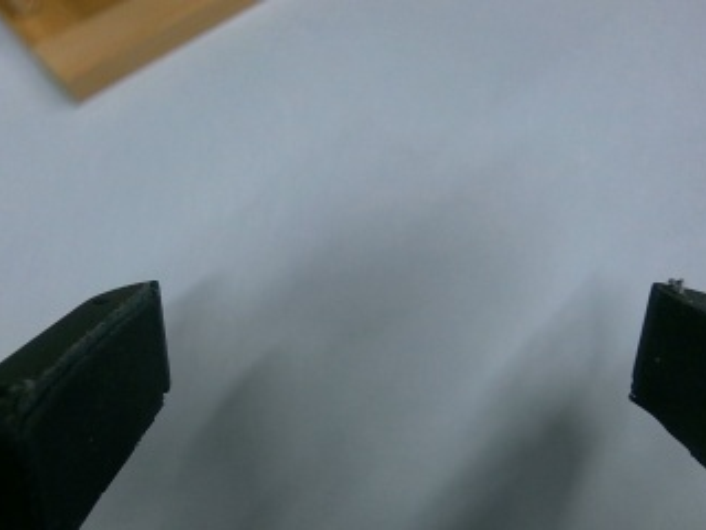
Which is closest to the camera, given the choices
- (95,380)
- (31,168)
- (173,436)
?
(95,380)

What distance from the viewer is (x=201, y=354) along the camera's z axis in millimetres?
121

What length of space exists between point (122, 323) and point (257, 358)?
4.9 cm

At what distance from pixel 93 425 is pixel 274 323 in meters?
0.059

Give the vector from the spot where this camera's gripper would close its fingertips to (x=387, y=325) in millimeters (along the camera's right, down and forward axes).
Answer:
(-2, 8, 10)

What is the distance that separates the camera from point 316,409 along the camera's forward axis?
0.115 meters

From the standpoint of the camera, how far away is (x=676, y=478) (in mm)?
107

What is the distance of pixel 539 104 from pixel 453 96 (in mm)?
28

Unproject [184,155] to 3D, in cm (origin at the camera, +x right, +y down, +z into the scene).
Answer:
(-5.2, -3.3, 14.7)

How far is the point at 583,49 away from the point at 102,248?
0.167m

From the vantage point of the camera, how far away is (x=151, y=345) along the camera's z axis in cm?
8.3

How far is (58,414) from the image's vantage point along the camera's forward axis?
0.061m

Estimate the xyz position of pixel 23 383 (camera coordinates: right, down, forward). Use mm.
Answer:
(-40, 14, 58)

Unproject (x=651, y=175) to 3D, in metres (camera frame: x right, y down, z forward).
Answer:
(0.089, -0.027, 0.141)

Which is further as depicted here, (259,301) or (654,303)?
(259,301)

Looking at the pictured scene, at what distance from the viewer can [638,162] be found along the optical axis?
143 mm

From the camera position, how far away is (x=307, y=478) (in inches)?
4.28

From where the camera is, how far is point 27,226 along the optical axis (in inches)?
5.43

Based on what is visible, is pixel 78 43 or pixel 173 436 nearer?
pixel 173 436

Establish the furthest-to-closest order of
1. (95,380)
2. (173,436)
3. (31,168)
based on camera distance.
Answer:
(31,168) → (173,436) → (95,380)

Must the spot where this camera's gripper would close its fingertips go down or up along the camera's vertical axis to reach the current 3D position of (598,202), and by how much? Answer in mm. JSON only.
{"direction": "up", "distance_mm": 26}

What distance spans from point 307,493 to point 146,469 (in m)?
0.038

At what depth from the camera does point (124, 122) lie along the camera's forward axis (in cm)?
15.3

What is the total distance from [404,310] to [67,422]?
81 mm

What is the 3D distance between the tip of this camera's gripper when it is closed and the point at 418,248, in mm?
24

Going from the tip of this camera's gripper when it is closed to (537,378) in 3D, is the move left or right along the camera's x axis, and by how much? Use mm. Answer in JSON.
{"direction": "right", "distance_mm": 34}
